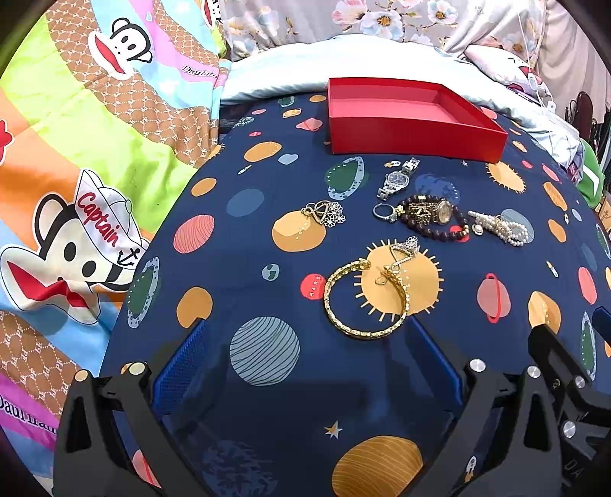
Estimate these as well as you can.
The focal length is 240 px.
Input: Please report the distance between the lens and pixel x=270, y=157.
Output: Roughly 285 millimetres.
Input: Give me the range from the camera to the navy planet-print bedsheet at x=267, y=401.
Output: Roughly 122 millimetres.
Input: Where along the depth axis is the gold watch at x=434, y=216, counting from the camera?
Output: Roughly 185 millimetres.
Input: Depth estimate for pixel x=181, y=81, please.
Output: Roughly 413 millimetres.
